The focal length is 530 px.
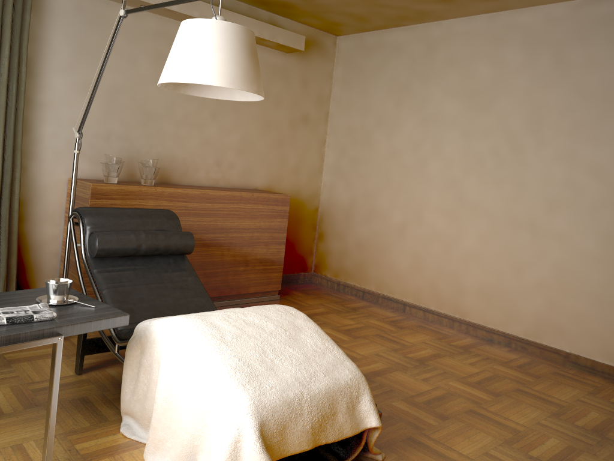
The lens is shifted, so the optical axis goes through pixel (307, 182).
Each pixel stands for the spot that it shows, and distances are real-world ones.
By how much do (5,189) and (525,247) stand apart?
3.43 m

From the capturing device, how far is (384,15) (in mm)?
4431

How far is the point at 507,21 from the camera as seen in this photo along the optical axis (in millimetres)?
3988

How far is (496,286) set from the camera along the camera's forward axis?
393 centimetres

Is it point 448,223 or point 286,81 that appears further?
point 286,81

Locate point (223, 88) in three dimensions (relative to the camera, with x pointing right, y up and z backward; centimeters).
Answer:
(-39, 44, -246)

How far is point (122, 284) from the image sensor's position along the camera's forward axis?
2.64 m

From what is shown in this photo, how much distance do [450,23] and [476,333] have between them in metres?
2.48

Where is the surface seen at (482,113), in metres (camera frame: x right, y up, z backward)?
(1.36, 0.54, -4.10)

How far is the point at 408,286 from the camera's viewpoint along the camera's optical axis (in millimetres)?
4504

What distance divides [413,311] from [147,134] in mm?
2593

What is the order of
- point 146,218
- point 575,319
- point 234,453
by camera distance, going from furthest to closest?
point 575,319 > point 146,218 > point 234,453

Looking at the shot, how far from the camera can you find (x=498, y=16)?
4044mm

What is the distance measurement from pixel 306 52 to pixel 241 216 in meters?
1.81

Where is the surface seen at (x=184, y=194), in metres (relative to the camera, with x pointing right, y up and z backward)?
(-0.88, -0.09, -3.79)

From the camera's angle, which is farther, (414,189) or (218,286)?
(414,189)

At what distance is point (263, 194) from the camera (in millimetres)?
4278

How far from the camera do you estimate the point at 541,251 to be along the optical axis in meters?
3.71

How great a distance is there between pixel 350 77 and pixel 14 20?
9.69 feet

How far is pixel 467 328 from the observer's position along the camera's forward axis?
407 cm

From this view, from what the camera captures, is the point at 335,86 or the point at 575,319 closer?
the point at 575,319

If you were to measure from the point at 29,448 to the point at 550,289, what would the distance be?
320 centimetres

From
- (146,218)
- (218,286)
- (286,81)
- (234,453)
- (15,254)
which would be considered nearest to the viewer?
(234,453)
